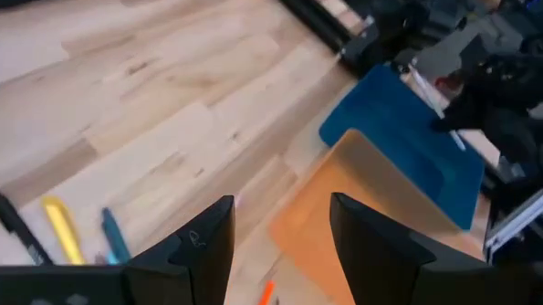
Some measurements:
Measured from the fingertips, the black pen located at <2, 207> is 28.2 cm away.
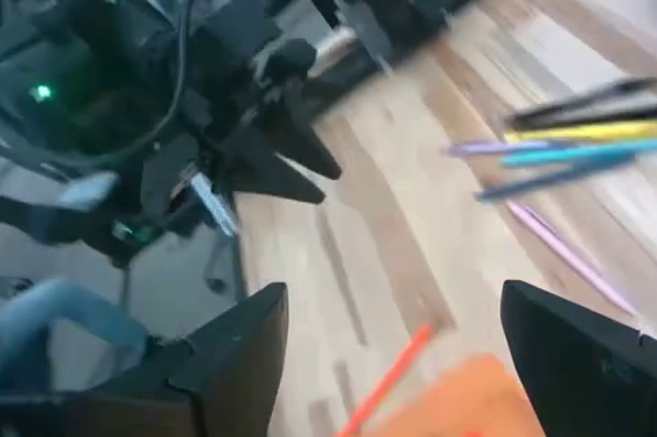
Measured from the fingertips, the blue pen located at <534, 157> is 38.1 cm away.
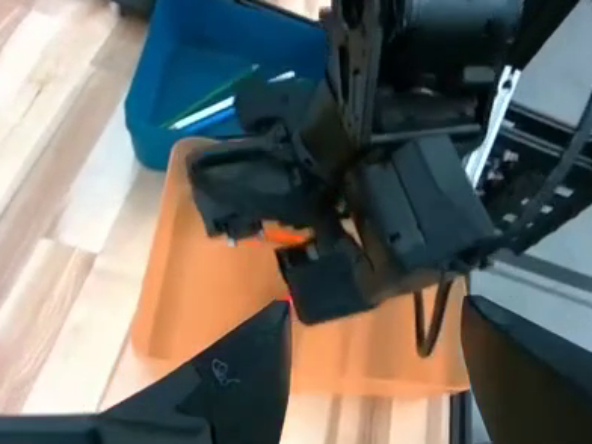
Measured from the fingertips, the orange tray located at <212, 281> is 32.1 cm away.
